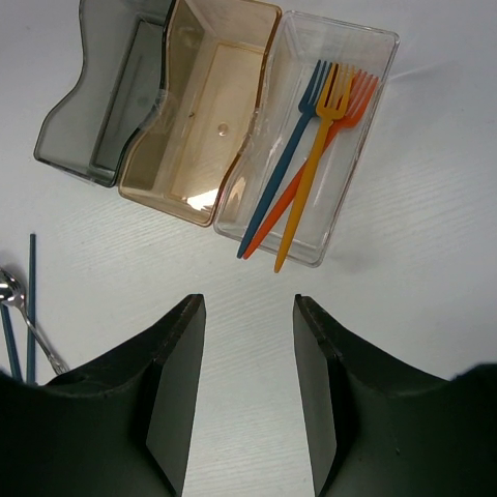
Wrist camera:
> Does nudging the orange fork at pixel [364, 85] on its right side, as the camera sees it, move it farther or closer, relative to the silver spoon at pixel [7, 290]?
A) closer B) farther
A)
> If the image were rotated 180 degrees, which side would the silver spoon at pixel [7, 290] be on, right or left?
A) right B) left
A)
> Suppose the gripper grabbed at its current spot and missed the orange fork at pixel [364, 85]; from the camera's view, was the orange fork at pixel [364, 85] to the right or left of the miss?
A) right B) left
A)
